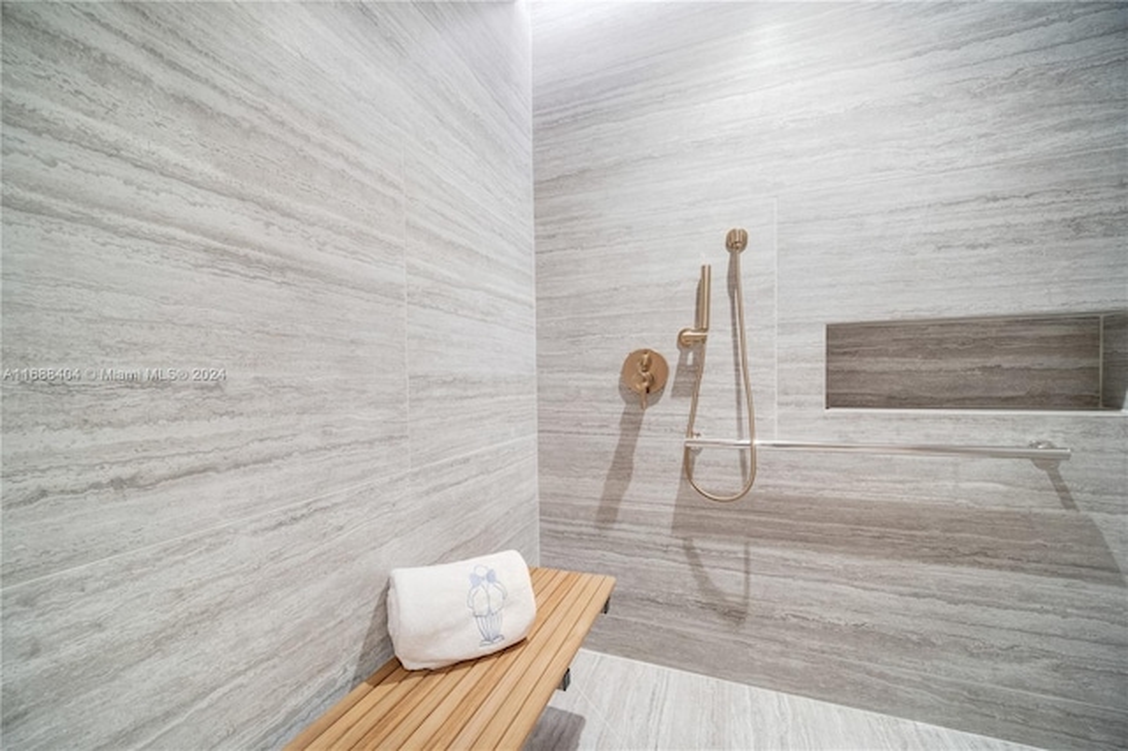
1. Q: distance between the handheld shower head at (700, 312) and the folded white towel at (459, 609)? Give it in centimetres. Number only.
104.8
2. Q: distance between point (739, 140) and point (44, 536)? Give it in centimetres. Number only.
174.0
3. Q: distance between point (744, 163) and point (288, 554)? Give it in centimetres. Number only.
153.4
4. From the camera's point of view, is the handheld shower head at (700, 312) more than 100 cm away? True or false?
True
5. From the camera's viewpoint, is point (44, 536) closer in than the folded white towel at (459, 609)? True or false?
True
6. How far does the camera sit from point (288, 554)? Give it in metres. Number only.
0.896
